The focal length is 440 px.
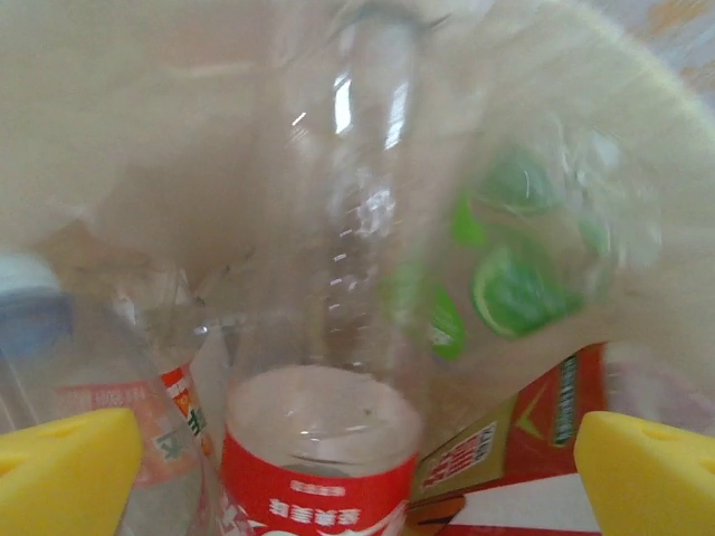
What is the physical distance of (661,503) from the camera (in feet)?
0.227

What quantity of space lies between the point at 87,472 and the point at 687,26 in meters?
0.310

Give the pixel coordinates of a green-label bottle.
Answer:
(514, 279)

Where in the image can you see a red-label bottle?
(318,476)

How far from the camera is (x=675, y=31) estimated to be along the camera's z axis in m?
0.227

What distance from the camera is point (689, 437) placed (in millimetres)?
77

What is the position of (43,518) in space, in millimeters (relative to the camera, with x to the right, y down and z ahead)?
(-48, 39, 67)

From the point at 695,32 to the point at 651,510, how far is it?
26.2 centimetres

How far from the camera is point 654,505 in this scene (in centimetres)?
7.1

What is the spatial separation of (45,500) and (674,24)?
31.0 cm

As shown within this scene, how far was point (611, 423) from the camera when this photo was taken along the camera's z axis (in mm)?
83

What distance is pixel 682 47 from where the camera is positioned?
0.236 metres

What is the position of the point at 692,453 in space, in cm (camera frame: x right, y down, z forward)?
(5.5, 3.0, 7.0)

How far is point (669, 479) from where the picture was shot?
0.221ft

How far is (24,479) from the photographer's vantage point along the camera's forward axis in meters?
0.064
